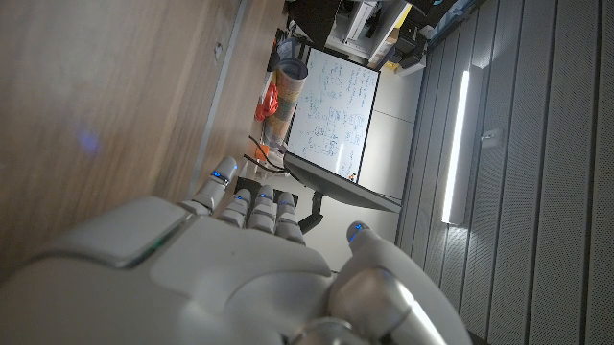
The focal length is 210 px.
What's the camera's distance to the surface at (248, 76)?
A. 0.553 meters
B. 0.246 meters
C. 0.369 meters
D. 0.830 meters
C

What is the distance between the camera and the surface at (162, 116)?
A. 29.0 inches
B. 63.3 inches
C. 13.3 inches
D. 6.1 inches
D

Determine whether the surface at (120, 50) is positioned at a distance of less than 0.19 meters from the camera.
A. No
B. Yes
B

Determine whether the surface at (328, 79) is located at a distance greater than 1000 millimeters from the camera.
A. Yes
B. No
A

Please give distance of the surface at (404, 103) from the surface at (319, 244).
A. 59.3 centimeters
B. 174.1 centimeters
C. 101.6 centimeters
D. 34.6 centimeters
B

